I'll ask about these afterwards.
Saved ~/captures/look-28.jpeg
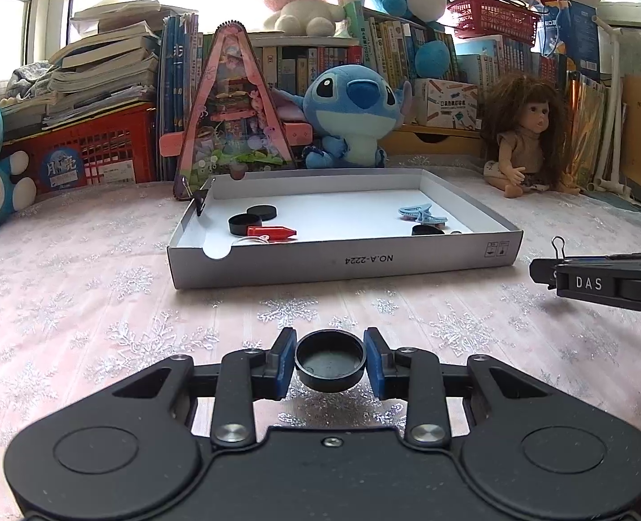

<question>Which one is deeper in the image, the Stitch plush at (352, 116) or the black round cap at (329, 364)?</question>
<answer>The Stitch plush.</answer>
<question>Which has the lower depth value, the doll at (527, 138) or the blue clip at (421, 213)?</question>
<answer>The blue clip.</answer>
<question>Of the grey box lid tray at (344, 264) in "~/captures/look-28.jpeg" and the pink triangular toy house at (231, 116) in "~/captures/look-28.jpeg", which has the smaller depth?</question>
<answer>The grey box lid tray.</answer>
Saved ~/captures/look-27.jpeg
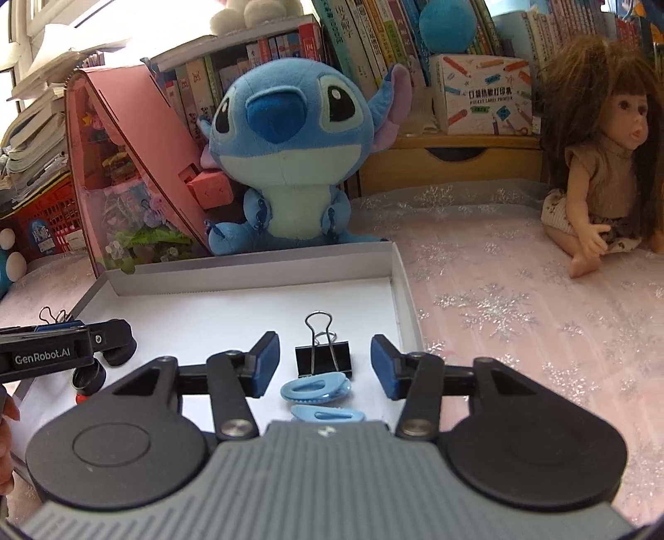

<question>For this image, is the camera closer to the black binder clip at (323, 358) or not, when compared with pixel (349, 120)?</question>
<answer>Yes.</answer>
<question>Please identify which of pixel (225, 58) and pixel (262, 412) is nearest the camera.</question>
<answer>Pixel (262, 412).</answer>
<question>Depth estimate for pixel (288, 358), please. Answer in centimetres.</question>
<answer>19.5 cm.</answer>
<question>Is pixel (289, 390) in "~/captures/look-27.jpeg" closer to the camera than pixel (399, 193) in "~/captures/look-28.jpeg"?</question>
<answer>Yes.</answer>
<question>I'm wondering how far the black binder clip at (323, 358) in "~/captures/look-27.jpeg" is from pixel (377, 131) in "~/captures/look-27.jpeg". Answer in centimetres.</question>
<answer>21.2 cm.</answer>
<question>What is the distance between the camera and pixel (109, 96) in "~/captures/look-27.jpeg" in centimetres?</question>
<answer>19.9 cm.</answer>
